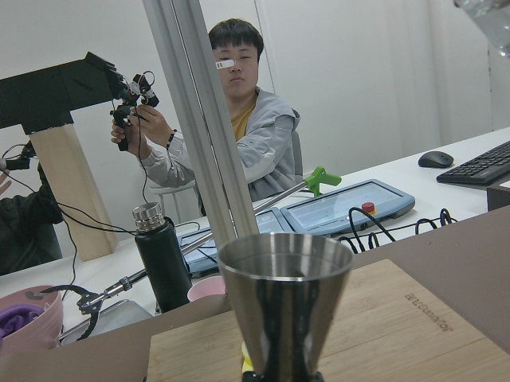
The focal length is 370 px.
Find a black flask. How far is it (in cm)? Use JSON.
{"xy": [169, 274], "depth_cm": 65.8}
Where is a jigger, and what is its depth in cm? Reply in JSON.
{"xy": [285, 278], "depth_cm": 11.2}
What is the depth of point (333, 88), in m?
2.48
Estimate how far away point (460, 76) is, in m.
2.07
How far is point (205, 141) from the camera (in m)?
0.46
